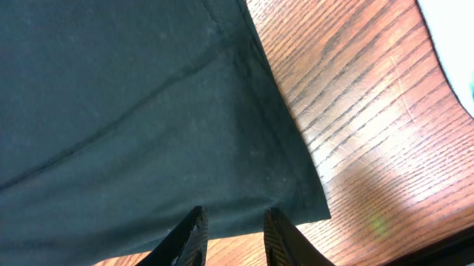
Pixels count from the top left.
[INFO] the black cloth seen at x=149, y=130 lateral offset from the fingertips: 2.8 inches left
[INFO] forward TCP travel left to the black cloth: 4.2 inches
